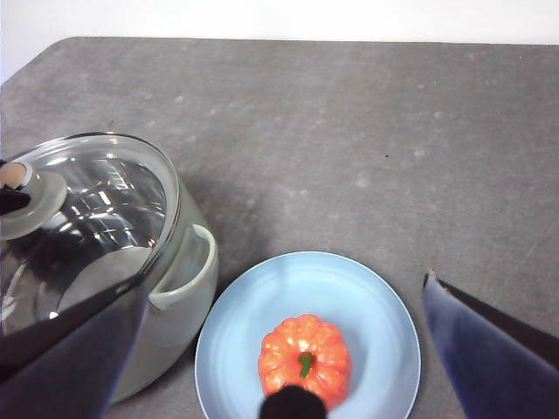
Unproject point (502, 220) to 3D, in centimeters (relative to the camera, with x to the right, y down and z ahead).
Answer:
(23.6, 1.3, 43.2)

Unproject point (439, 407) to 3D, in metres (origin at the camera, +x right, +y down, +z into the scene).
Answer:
(0.128, 0.166, 0.330)

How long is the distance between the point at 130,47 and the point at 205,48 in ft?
0.599

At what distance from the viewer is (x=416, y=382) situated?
321 mm

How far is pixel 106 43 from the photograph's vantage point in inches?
34.62

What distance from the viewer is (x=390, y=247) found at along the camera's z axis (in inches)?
17.02

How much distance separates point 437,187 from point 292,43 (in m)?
0.434

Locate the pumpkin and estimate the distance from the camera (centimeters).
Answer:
(305, 360), 30.6 centimeters

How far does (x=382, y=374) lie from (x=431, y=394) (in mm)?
42

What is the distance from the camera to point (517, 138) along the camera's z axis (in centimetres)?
50.4

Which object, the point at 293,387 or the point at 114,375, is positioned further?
the point at 293,387

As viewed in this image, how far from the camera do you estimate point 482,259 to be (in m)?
0.406

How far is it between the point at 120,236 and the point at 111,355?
15.25 inches

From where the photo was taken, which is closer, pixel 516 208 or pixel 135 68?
pixel 516 208

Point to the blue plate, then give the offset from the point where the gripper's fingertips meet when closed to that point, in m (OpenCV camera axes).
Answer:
(349,298), offset (0.064, 0.064, 0.262)

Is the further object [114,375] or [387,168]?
[387,168]

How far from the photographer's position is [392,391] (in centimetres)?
33.6

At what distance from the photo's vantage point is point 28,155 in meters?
0.394

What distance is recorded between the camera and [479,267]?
401mm
